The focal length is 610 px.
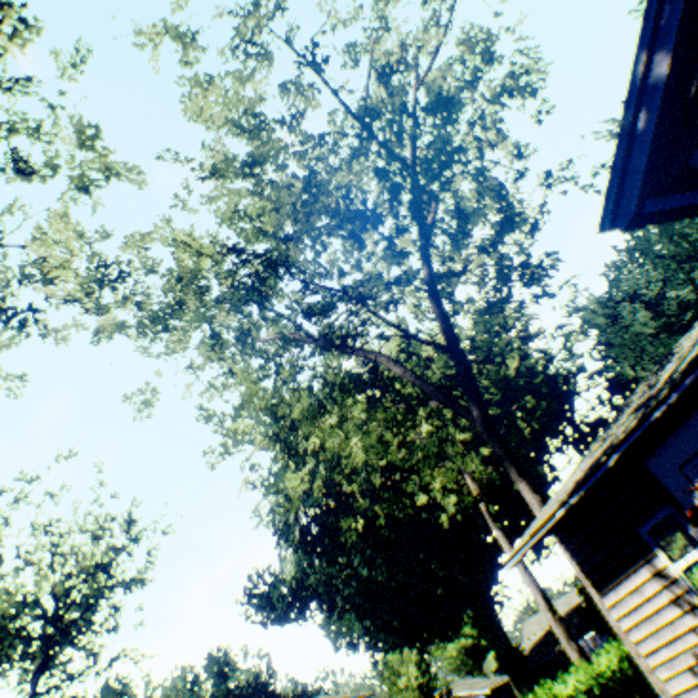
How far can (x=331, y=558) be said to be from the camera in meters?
48.7

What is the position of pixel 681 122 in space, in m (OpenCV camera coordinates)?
(2.48, -1.72, 4.64)

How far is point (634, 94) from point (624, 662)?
25894 millimetres

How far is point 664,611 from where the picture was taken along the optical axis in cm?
1227

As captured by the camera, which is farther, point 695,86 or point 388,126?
point 388,126

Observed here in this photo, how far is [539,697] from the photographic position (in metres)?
20.4

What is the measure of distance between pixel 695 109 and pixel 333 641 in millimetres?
55662

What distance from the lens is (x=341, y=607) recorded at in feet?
154

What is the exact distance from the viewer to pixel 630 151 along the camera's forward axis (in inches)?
176

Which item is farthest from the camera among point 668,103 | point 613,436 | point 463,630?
point 463,630

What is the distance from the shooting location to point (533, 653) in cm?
6903

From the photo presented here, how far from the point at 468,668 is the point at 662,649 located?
59332mm

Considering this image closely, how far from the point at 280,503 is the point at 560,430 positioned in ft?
85.9

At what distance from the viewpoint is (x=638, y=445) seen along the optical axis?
11518mm

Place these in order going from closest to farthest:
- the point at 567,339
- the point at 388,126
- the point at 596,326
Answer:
1. the point at 388,126
2. the point at 567,339
3. the point at 596,326

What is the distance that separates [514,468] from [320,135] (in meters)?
11.6

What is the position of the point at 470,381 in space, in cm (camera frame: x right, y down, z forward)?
(376, 91, 1988)

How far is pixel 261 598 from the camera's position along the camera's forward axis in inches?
2028

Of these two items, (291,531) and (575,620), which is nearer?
(291,531)

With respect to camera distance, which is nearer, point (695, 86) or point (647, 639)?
point (695, 86)

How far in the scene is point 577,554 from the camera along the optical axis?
13807 millimetres

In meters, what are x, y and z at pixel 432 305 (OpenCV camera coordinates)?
(2.72, -1.57, 20.65)

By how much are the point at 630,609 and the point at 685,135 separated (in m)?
11.0
